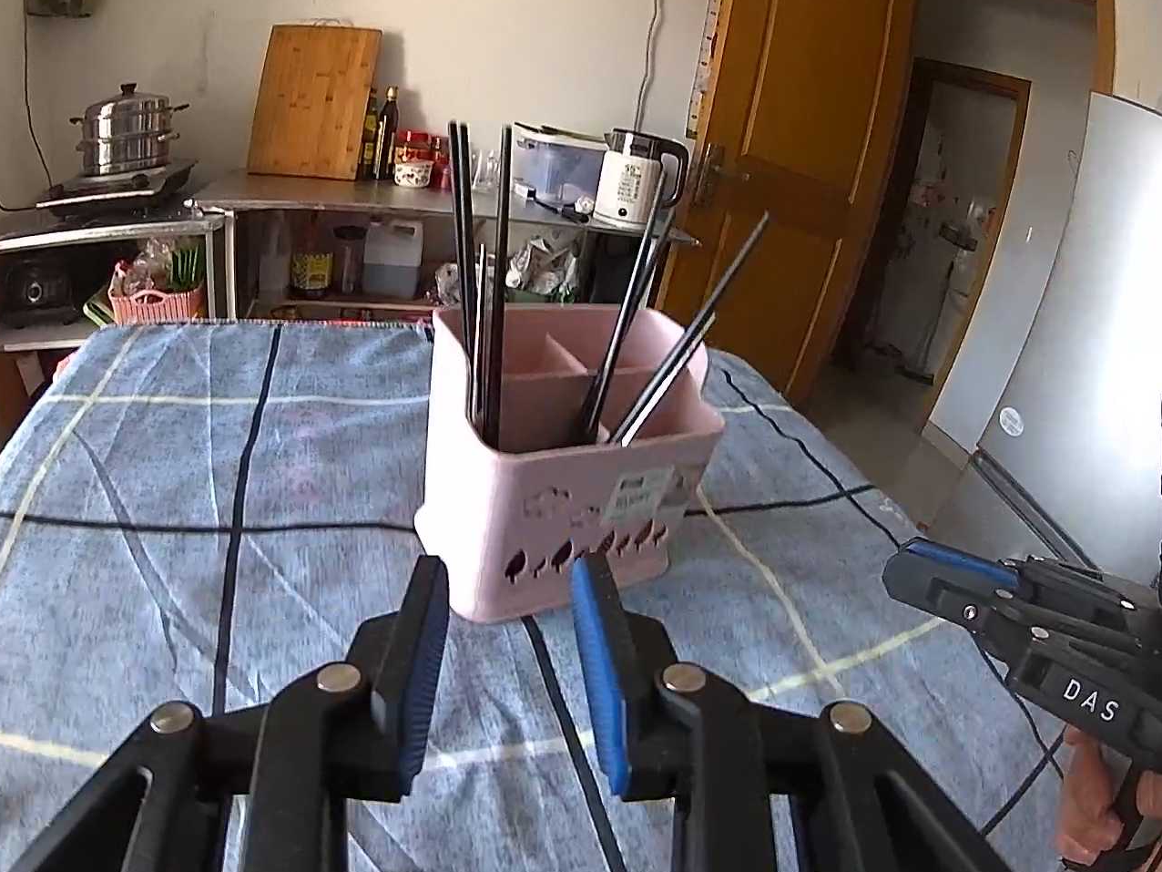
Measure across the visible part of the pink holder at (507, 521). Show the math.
Physical size ~ 16.8 cm
Opposite edges: (569, 306), (569, 600)
Apparent size = 600 - 306 = 294 px
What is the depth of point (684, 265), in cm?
145.2
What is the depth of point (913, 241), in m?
2.705
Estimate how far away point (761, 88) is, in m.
1.199
